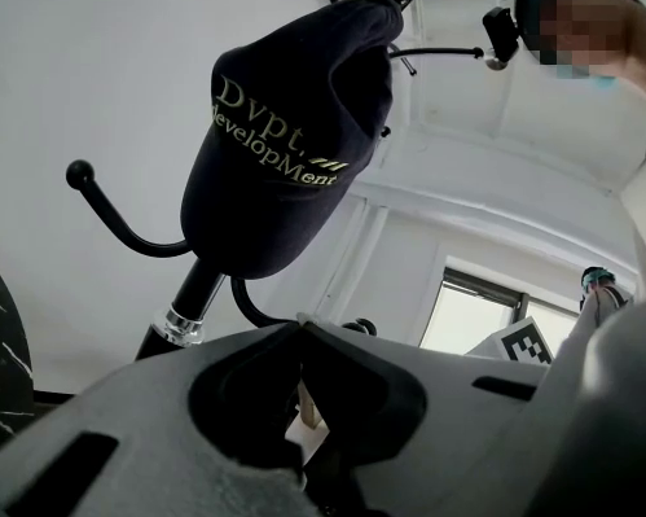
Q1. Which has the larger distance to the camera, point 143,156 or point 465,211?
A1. Point 465,211.

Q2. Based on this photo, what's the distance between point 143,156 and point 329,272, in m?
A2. 1.40 meters.

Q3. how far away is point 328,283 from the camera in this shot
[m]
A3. 1.57 meters.

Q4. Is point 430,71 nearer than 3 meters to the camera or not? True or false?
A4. True.

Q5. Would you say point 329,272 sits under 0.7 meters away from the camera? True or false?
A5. False.

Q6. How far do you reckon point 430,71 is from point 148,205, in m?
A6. 2.52 meters.

